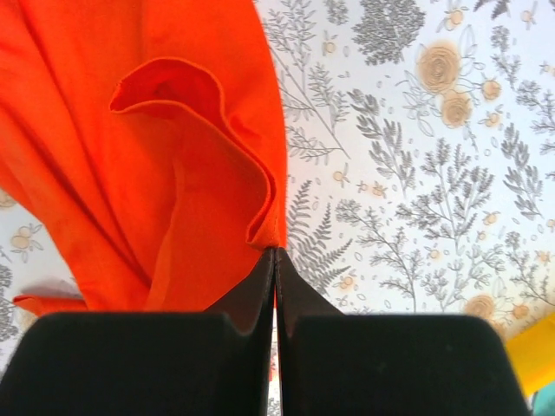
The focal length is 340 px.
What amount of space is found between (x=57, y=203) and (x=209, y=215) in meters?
0.121

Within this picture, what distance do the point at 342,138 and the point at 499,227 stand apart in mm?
198

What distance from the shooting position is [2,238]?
0.900 feet

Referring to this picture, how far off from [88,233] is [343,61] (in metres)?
0.251

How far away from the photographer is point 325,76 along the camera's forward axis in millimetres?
282

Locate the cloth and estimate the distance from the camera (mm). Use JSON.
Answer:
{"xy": [173, 165], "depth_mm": 268}

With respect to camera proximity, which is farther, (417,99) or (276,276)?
(417,99)

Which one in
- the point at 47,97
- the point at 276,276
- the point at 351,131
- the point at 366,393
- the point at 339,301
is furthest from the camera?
the point at 339,301

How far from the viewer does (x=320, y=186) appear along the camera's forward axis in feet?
1.007

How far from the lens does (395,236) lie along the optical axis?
1.091ft

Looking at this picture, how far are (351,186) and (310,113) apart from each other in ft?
0.249

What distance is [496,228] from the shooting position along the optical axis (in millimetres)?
349

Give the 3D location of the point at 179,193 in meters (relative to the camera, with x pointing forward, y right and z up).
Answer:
(0.263, -0.076, 0.014)

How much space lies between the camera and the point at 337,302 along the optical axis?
0.342 meters

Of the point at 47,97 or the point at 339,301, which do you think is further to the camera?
the point at 339,301

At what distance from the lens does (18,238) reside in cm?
27.7

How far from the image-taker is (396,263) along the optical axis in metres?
0.341

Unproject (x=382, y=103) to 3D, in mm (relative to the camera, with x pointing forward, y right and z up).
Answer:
(296, 92, 94)
